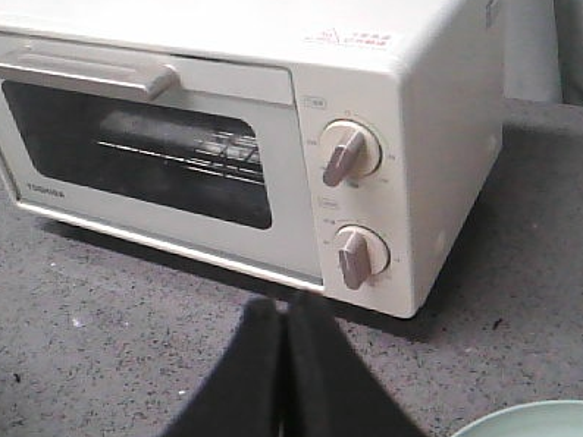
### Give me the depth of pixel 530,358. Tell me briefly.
Depth: 45.3 centimeters.

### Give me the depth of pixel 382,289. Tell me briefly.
Depth: 45.1 centimeters.

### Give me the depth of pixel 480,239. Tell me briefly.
Depth: 54.4 centimeters.

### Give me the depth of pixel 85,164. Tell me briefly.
Depth: 54.2 centimeters.

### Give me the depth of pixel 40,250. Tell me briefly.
Depth: 60.7 centimeters.

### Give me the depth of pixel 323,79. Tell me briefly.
Depth: 38.0 centimeters.

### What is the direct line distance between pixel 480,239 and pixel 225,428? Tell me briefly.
Estimated: 49.0 centimeters.

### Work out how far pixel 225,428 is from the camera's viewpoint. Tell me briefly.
That's 7.8 centimeters.

